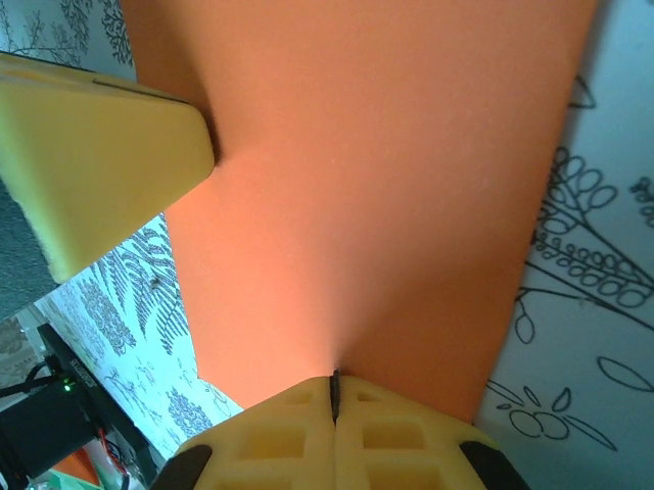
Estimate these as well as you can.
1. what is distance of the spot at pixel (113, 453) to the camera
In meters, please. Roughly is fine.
I'd estimate 0.36 meters.
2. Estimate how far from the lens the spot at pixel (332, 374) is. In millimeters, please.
Close to 94 millimeters.
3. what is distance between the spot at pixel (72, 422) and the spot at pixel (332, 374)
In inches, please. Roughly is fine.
Looks like 13 inches.
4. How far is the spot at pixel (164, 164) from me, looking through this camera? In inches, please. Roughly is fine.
The spot at pixel (164, 164) sits about 3 inches away.
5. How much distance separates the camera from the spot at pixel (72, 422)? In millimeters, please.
Roughly 330 millimeters from the viewpoint.
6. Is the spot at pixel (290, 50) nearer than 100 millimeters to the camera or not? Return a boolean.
True
